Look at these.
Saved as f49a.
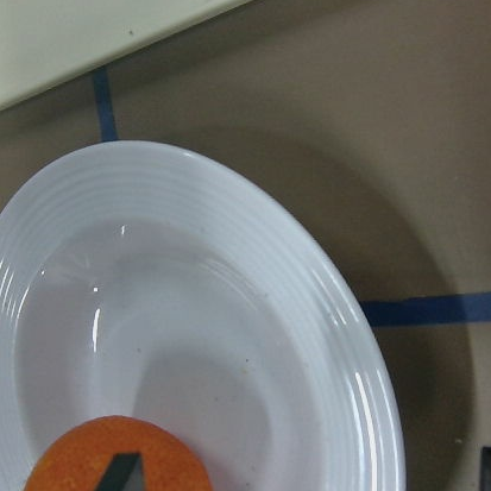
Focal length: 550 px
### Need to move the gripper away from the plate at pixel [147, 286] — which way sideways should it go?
right

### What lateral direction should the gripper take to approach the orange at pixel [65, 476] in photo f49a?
left

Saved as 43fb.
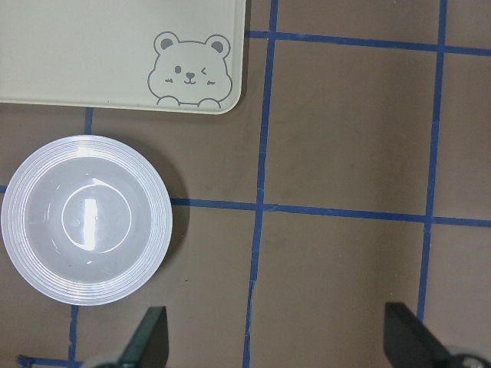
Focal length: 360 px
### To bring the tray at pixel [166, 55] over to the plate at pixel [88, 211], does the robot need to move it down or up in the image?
down

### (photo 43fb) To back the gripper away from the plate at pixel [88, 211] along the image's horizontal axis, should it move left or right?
right

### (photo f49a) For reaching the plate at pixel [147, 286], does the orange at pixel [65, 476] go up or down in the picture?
up

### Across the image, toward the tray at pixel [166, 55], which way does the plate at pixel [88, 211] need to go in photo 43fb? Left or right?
right

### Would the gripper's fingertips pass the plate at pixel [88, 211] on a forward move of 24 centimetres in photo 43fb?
Nope

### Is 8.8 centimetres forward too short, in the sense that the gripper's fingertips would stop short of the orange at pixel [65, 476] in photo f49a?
Nope

